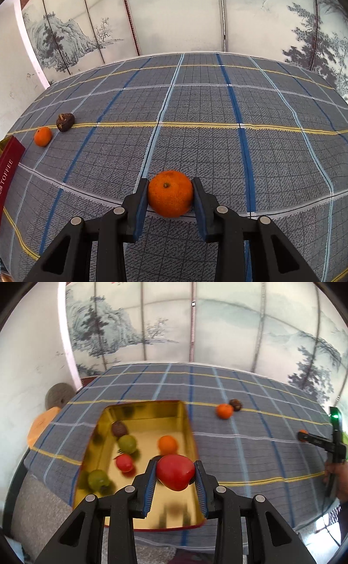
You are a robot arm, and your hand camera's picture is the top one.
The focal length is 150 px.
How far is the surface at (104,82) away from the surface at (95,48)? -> 97.4 cm.
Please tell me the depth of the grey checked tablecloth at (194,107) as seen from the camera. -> 20.2 cm.
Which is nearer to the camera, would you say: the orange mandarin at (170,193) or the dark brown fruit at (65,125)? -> The orange mandarin.
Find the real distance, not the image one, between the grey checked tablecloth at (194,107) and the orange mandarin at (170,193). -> 13.8 cm.
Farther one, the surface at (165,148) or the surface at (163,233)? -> The surface at (165,148).
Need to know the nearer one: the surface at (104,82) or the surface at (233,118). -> The surface at (233,118).
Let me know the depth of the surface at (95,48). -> 91.8 cm.
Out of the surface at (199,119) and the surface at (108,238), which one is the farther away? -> The surface at (199,119).
